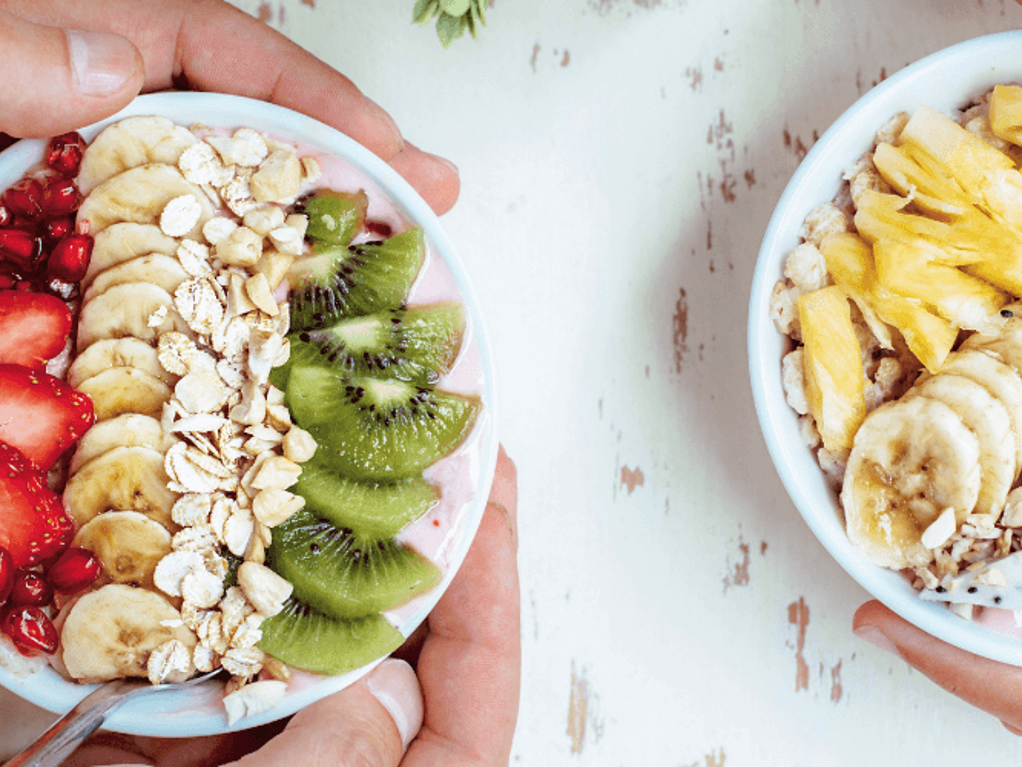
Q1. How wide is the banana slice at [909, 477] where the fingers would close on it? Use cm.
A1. 2.8 centimeters

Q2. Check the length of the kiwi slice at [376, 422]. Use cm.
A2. 3.8 centimeters

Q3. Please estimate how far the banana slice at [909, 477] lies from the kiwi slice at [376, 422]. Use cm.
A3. 11.1 centimeters

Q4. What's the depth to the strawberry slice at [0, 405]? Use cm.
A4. 25.1 centimeters

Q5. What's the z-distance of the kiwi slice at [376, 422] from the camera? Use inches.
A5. 10.5 inches

